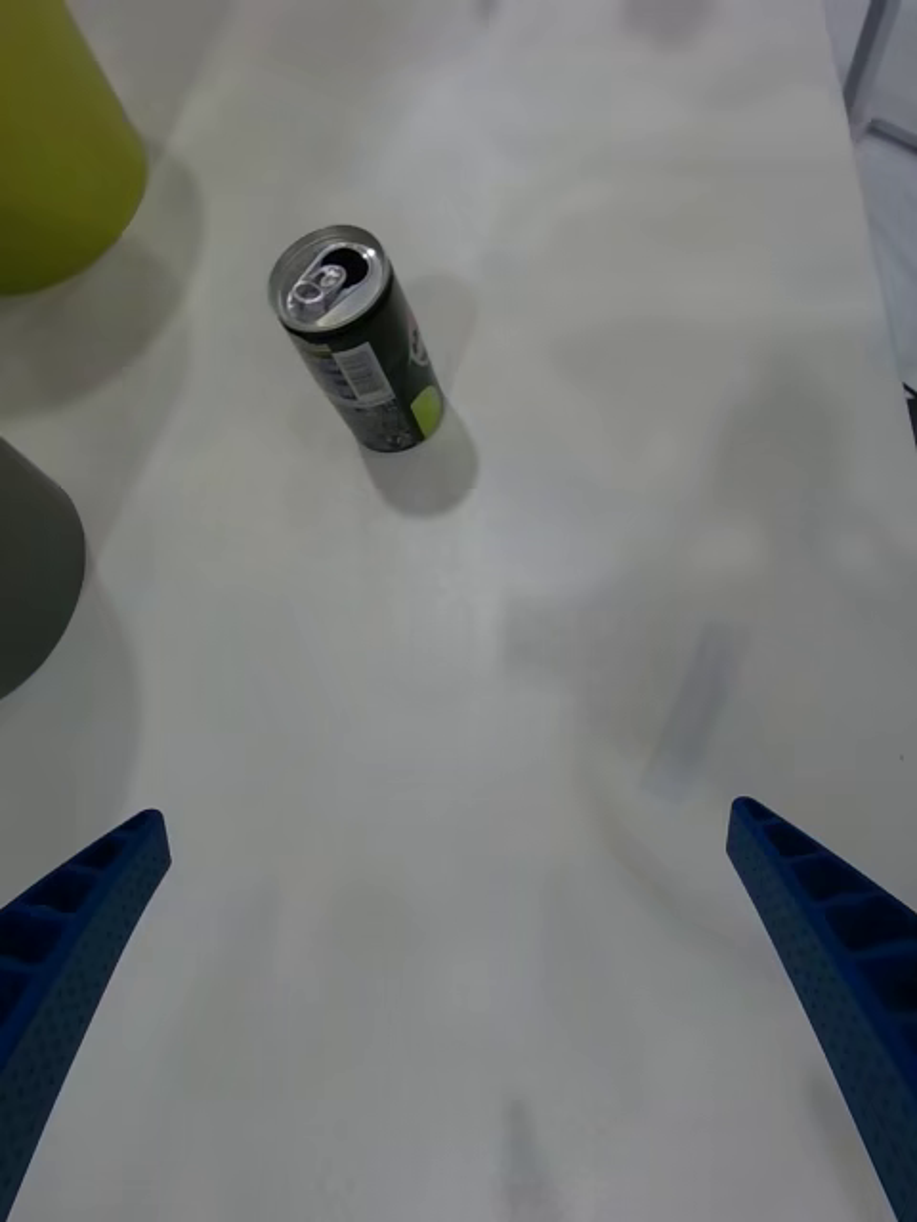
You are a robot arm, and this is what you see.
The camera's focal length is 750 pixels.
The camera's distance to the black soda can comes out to 0.30 m.
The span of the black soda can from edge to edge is 0.05 m.
